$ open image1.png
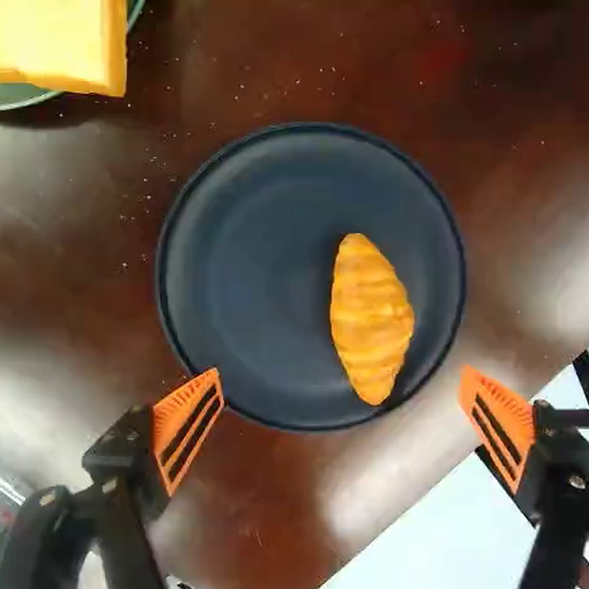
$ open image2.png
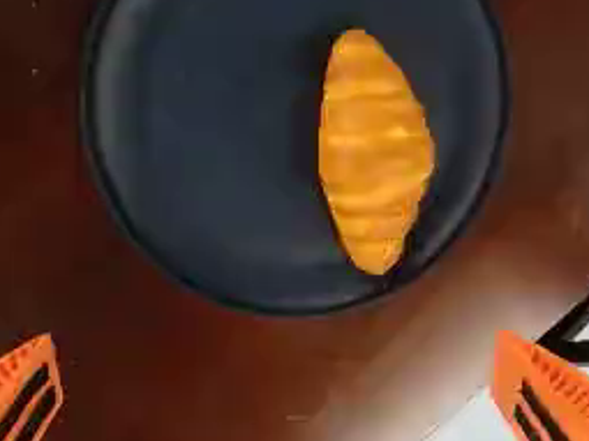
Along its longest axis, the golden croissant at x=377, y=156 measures 0.138 m.
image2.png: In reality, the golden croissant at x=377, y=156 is 0.066 m wide.
